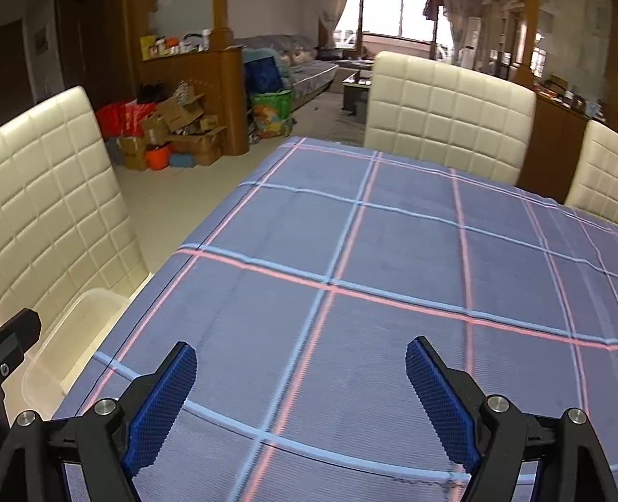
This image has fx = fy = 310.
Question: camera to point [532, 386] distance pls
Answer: 22.3 cm

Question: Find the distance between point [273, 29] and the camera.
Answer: 383.8 cm

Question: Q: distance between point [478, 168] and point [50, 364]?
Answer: 101.6 cm

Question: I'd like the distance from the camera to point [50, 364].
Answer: 40.9 cm

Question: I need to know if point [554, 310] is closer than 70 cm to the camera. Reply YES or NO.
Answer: YES

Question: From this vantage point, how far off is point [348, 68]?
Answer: 418.3 cm

